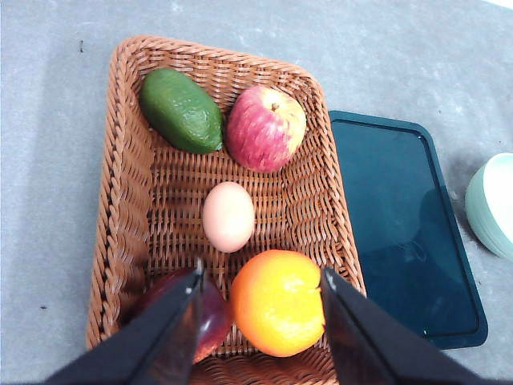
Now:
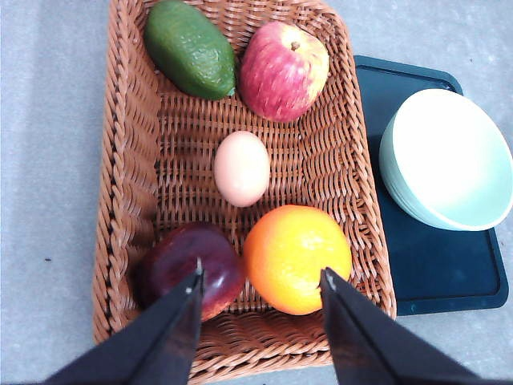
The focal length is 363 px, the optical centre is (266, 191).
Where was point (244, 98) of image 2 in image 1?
[231, 151]
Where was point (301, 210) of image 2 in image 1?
[284, 255]
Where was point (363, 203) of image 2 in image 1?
[341, 246]
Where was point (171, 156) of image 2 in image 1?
[163, 205]
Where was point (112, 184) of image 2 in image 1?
[107, 235]
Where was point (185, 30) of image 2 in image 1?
[177, 95]
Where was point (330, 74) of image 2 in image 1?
[308, 129]
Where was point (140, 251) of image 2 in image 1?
[131, 297]
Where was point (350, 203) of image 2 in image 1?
[330, 246]
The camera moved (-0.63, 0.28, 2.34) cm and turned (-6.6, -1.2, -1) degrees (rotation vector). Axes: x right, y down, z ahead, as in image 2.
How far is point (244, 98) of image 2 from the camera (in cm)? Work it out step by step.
In image 1: (231, 151)
Lens distortion: small
Without the rotation = (231, 151) rotated by (6.6, 1.2, 1) degrees = (239, 107)
Parallax in y = 107 - 98 = 9 px, too small to triangulate
Estimated depth ≈ 31.1 cm
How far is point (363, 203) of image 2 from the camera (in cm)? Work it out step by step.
In image 1: (341, 246)
Lens distortion: small
Without the rotation = (341, 246) rotated by (6.6, 1.2, 1) degrees = (348, 205)
Parallax in x = 348 - 363 = -15 px
Pixels from centre = 348 - 266 = 82 px
Depth = (focal length * move right - pixels from centre * move ahead) / parallax = (363 * (-0.63) - 82 * 2.34) / (-15) = (-228.69 - 191.88) / (-15) = -420.57 / (-15) = 28.0 cm
